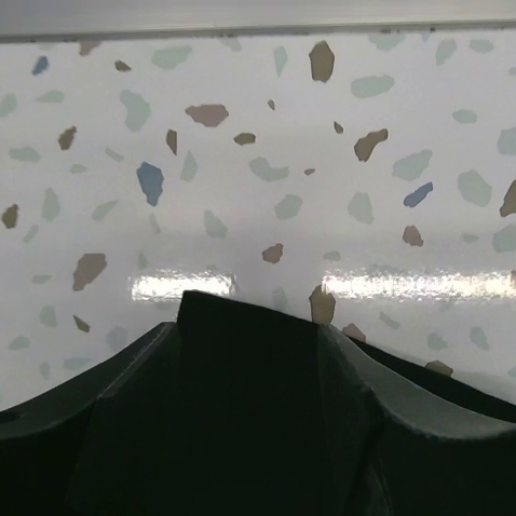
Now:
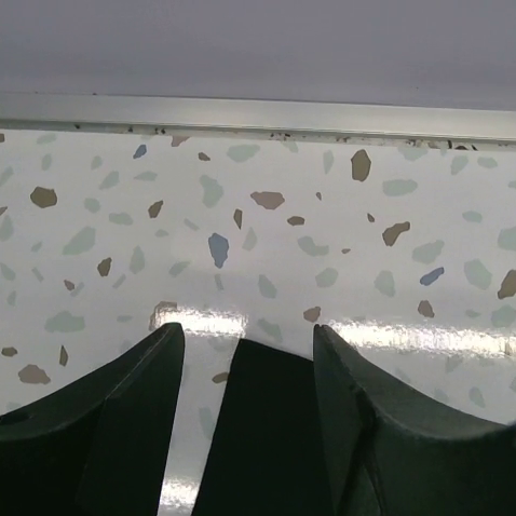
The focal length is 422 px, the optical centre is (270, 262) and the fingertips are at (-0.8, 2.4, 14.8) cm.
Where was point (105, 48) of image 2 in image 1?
out of view
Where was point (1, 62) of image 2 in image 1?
out of view
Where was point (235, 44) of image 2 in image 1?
out of view
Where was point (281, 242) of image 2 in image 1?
[228, 167]
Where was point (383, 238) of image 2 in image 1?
[355, 151]
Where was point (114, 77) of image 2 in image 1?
out of view
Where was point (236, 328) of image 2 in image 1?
[181, 278]
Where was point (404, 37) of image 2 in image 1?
out of view
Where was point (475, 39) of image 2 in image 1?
out of view
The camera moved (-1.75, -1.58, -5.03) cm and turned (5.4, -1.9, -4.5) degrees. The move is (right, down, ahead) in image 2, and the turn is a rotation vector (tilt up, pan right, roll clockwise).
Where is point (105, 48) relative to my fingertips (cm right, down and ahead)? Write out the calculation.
In image 1: out of view, so can't triangulate
Depth ~ 24.7 cm
Right of the camera ~ -9.8 cm
Down from the camera ~ -12.7 cm
Offset = (right, down, depth) - fingertips = (-9.8, -12.7, 24.7) - (-0.8, 2.4, 14.8) = (-9.0, -15.1, 9.9) cm
Would the fingertips close on that exact spot? no
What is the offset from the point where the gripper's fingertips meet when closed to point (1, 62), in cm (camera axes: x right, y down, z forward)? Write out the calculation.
In image 1: out of view, so can't triangulate
Depth ~ 26.0 cm
Right of the camera ~ -16.8 cm
Down from the camera ~ -12.5 cm
Offset = (right, down, depth) - fingertips = (-16.8, -12.5, 26.0) - (-0.8, 2.4, 14.8) = (-16.0, -14.9, 11.2) cm
Would the fingertips close on that exact spot? no
